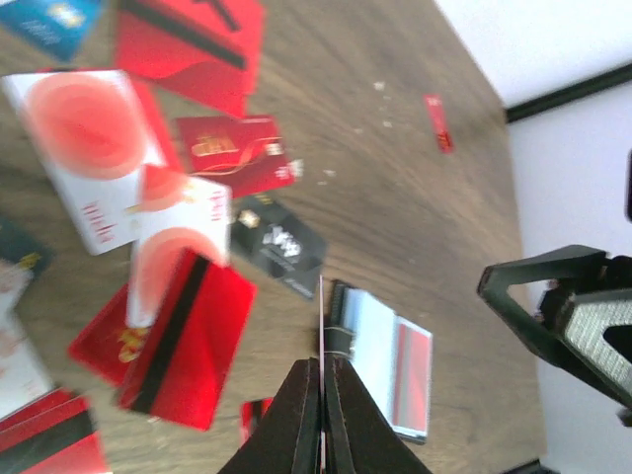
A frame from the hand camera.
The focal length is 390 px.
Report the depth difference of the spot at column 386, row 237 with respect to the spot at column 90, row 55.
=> Around 0.184 metres.
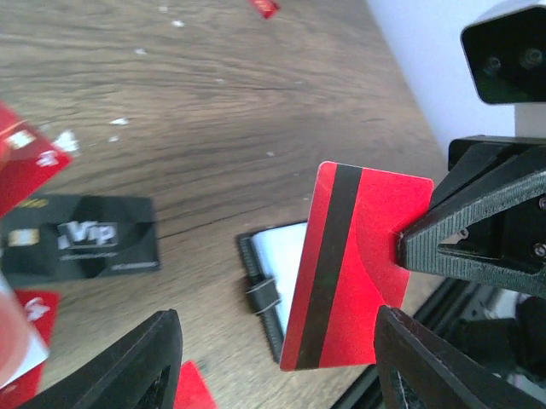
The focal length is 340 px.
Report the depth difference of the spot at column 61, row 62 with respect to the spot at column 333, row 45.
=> Around -0.273 metres.
